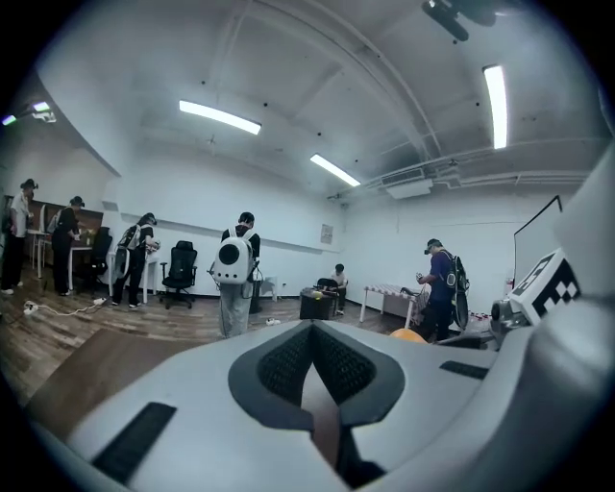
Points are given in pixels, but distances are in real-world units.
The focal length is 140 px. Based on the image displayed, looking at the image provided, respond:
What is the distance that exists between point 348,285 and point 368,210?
2.32 meters

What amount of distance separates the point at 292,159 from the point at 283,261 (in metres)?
2.47

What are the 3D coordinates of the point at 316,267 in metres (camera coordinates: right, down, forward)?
(0.210, 0.574, 4.178)

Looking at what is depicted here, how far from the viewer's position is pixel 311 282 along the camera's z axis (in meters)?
4.10

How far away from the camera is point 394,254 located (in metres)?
3.32

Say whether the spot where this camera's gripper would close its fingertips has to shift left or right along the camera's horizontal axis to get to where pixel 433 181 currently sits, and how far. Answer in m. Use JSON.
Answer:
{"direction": "right", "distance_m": 2.504}

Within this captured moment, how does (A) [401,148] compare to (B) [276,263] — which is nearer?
(A) [401,148]

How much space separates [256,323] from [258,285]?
0.69 meters

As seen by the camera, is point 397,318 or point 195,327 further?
point 397,318

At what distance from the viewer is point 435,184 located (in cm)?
262.8

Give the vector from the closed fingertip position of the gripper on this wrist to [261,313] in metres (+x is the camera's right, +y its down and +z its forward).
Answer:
(-0.897, 1.183, 2.410)

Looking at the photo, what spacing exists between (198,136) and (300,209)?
2898 millimetres

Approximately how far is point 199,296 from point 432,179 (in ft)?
17.60

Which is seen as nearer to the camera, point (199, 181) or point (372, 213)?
point (199, 181)

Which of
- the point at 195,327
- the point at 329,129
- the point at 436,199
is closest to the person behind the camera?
the point at 195,327

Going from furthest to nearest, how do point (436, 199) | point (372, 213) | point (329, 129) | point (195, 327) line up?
point (372, 213), point (436, 199), point (329, 129), point (195, 327)

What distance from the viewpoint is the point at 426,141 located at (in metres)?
1.84

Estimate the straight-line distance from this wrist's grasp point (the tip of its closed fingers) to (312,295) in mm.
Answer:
2567

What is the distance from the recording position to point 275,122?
207.7 cm

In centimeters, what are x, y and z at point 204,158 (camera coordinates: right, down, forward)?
(-224.9, -192.6, 242.2)

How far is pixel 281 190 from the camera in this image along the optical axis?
136.85 inches

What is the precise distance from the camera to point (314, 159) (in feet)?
7.46

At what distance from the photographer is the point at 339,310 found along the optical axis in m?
3.06

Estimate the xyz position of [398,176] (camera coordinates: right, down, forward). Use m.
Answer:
(1.829, -1.476, 2.551)

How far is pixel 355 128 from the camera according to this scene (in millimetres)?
2065

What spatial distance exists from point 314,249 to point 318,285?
1.22 metres

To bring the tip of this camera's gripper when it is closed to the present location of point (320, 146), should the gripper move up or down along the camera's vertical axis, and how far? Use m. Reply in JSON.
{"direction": "up", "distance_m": 2.127}
